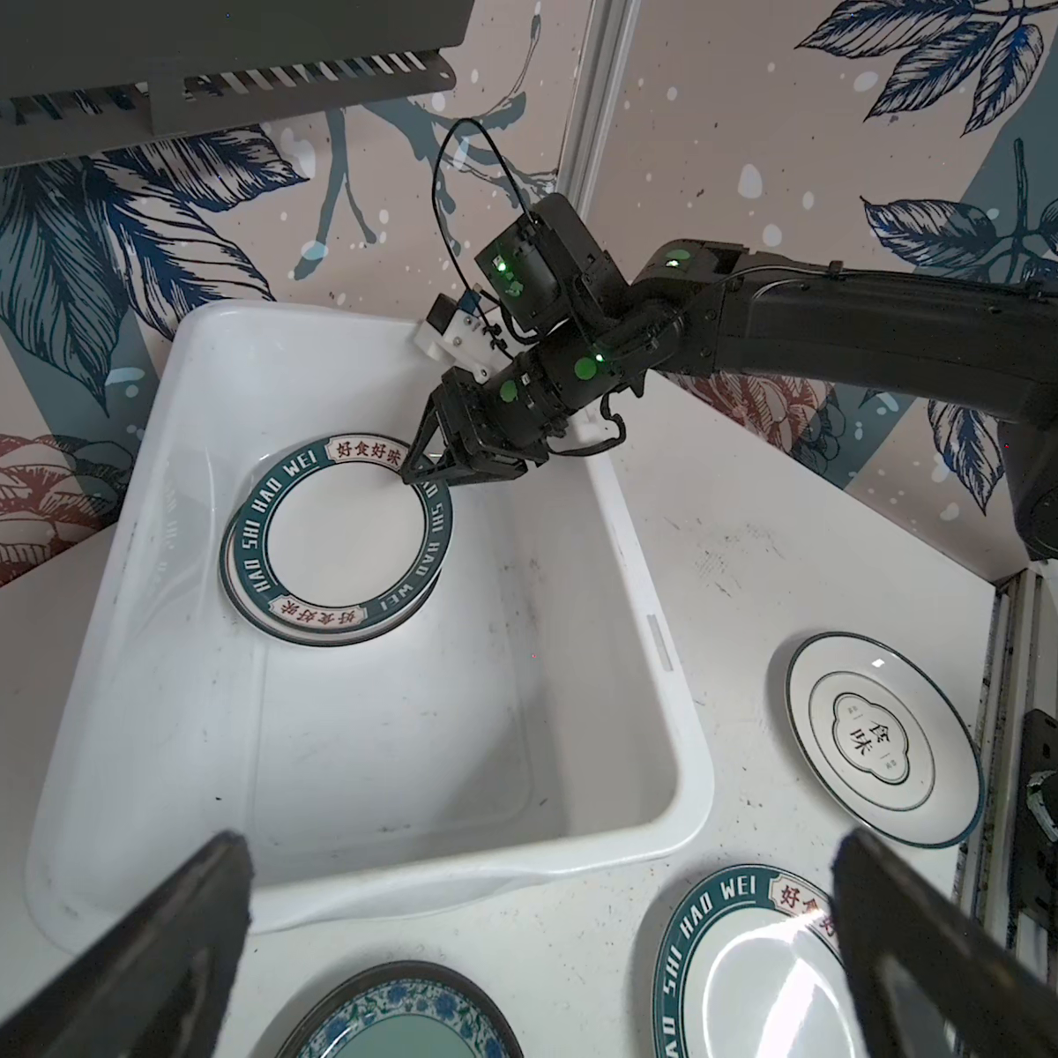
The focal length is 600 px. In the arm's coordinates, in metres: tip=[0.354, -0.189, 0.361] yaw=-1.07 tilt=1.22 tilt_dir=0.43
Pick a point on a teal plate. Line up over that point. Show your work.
Teal plate: at (405, 1011)
Where the gripper would land: (424, 1045)
Gap right in the picture: about -0.014 m
Gap up in the picture: about 0.014 m
Picture right, in the arm's axes = (cos(yaw), sin(yaw)) = (cos(-1.07), sin(-1.07)) = (0.480, -0.877)
Picture up, in the arm's axes = (-sin(yaw), cos(yaw)) = (0.877, 0.480)
Move = gap right * picture right + gap up * picture up = -0.014 * (0.480, -0.877) + 0.014 * (0.877, 0.480) = (0.006, 0.019) m
New position = tip + move = (0.354, -0.189) + (0.006, 0.019) = (0.360, -0.170) m
Distance to move = sqrt(0.006^2 + 0.019^2) = 0.01992 m
Lined up to begin with (within 0.02 m)? 0.01992 < 0.02, so yes
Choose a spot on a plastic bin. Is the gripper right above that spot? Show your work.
Plastic bin: at (464, 758)
Where the gripper would land: (424, 1045)
Gap right in the picture: about 0.010 m
Gap up in the picture: about 0.154 m
Picture right, in the arm's axes = (cos(yaw), sin(yaw)) = (cos(-1.07), sin(-1.07)) = (0.480, -0.877)
Picture up, in the arm's axes = (-sin(yaw), cos(yaw)) = (0.877, 0.480)
Move = gap right * picture right + gap up * picture up = 0.010 * (0.480, -0.877) + 0.154 * (0.877, 0.480) = (0.140, 0.065) m
New position = tip + move = (0.354, -0.189) + (0.140, 0.065) = (0.494, -0.124) m
Distance to move = sqrt(0.140^2 + 0.065^2) = 0.154 m
Lined up (within 0.02 m)? 0.154 >= 0.02, so no
